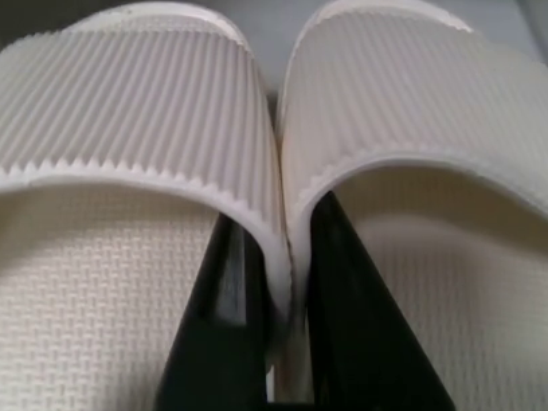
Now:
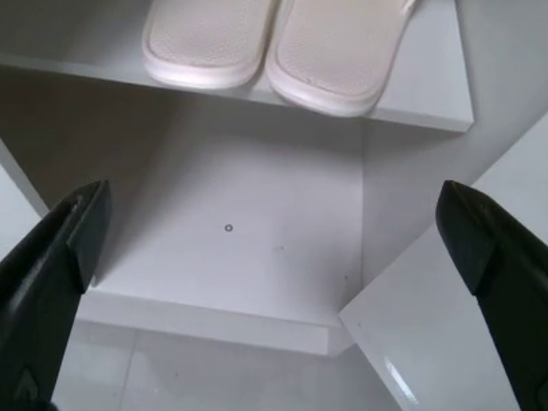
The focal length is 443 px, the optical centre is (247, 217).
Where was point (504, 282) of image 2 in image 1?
on the gripper
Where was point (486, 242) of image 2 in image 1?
on the gripper
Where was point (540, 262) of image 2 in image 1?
on the gripper
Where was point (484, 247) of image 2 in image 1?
on the gripper
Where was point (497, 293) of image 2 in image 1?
on the gripper
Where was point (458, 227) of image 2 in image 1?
on the gripper
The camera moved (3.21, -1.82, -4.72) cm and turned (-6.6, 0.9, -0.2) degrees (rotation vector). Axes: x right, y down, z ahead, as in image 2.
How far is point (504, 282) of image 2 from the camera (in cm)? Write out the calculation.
Match in image 1: it moves with the camera, so can't triangulate
Estimated depth ≈ 9.4 cm
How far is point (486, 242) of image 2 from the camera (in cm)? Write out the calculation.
Match in image 1: it moves with the camera, so can't triangulate
Estimated depth ≈ 9.9 cm
